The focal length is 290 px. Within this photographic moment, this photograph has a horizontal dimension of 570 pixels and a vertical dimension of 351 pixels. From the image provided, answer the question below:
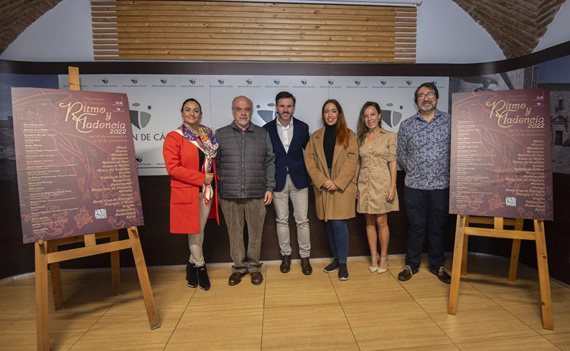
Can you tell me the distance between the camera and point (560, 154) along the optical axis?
2965 millimetres

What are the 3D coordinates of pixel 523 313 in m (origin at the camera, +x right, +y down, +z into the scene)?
(1.97, 1.15, 2.44)

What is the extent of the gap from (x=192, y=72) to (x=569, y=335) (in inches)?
164

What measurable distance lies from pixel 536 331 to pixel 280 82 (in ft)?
10.7

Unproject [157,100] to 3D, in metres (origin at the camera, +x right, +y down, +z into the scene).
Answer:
(-1.48, -0.88, 3.43)

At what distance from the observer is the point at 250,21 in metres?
3.51

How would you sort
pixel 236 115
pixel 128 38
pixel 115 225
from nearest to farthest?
1. pixel 115 225
2. pixel 236 115
3. pixel 128 38

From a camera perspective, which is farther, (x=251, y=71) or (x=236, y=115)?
(x=251, y=71)

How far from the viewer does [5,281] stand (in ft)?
10.6

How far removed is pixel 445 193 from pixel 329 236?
1250mm

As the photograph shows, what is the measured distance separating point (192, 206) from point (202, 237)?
0.40 m

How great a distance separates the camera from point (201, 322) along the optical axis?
94.7 inches

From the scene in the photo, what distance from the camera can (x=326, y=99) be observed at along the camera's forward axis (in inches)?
142

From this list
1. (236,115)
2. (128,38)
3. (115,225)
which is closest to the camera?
(115,225)

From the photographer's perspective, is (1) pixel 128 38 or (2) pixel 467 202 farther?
(1) pixel 128 38

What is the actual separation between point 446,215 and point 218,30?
3.28 meters

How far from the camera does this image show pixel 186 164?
2762 millimetres

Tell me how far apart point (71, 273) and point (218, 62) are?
3.02 meters

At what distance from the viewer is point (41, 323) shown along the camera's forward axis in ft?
6.50

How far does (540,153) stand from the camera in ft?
7.47

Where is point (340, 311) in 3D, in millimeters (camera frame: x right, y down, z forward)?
(479, 1164, 2520)

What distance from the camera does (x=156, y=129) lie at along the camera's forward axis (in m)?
3.45

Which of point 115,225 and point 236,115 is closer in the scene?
point 115,225
